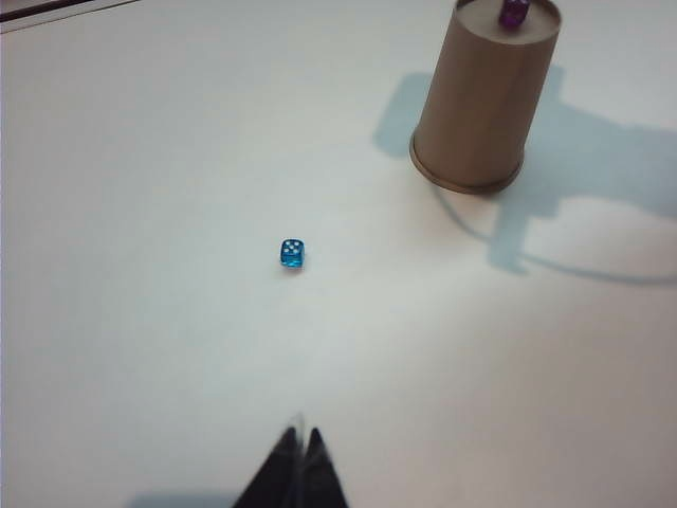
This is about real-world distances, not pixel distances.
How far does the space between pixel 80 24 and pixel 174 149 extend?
6.85 inches

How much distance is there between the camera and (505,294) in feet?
0.850

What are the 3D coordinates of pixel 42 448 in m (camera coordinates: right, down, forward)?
(-0.136, 0.086, 0.215)

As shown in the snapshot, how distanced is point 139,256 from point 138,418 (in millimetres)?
91

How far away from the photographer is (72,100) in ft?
1.120

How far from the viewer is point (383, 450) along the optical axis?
0.707 feet

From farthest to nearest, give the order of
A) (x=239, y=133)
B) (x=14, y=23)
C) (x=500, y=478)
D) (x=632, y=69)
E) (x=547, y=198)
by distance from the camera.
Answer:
(x=14, y=23)
(x=632, y=69)
(x=239, y=133)
(x=547, y=198)
(x=500, y=478)

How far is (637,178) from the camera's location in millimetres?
305

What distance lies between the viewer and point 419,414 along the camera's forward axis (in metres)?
0.224

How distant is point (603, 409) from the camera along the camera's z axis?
0.226 meters

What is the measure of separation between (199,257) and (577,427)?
21.0 cm

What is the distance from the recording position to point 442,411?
225 mm

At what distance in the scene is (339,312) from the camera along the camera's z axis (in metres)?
0.252

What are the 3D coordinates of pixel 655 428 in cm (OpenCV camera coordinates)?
(14.2, 8.0, 22.2)

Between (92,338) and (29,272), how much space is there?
0.060 metres

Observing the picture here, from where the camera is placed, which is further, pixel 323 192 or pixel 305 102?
pixel 305 102

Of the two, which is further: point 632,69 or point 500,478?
point 632,69

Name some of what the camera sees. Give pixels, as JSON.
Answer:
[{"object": "dice", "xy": [515, 14]}]
